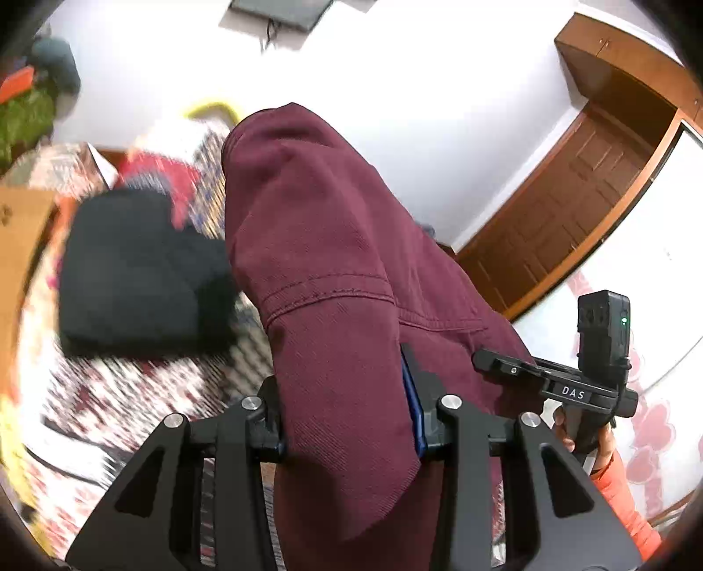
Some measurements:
<question>How much distance separates the camera from the point at x=162, y=174?
a) 117 centimeters
b) 37 centimeters
c) 54 centimeters
d) 80 centimeters</question>
<answer>b</answer>
<question>Camera-to-point at x=155, y=393 range?
a) 6 centimeters
b) 12 centimeters
c) 41 centimeters
d) 22 centimeters</question>
<answer>d</answer>
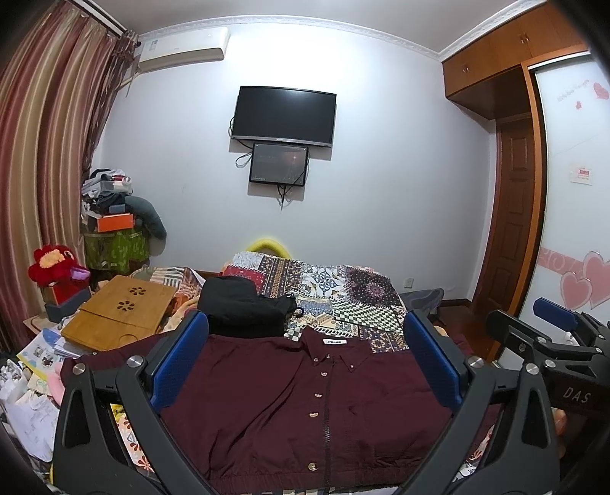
<question>How much distance separates the camera from the point at x=123, y=190?
a) 70 centimeters
b) 129 centimeters
c) 238 centimeters</question>
<answer>b</answer>
<question>Camera-to-point at x=309, y=311 range?
a) 41 centimeters
b) 70 centimeters</question>
<answer>b</answer>
